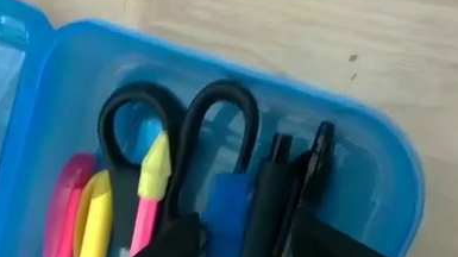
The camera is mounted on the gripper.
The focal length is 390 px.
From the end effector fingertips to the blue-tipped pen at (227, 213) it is twenty millimetres.
